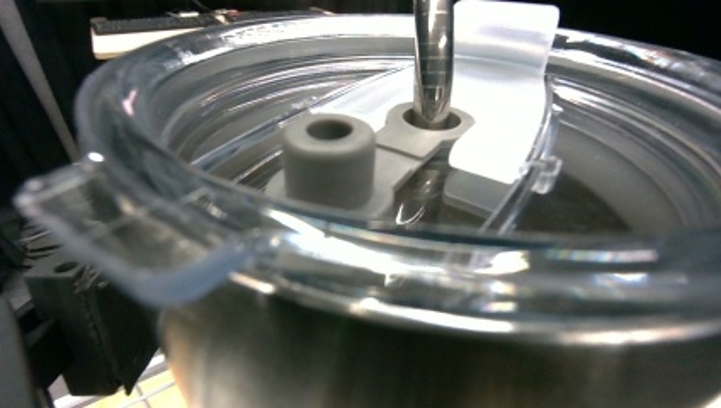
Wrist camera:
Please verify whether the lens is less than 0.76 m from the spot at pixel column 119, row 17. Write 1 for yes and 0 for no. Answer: 0
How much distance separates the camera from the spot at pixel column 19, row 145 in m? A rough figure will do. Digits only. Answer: 1.5
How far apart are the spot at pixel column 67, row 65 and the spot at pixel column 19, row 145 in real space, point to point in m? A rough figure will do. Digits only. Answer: 0.4
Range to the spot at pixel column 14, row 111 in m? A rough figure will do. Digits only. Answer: 1.5
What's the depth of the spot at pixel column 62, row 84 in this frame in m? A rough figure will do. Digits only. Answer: 1.5
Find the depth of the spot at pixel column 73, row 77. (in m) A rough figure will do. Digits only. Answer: 1.5
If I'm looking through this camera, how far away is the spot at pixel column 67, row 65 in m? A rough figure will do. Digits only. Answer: 1.5
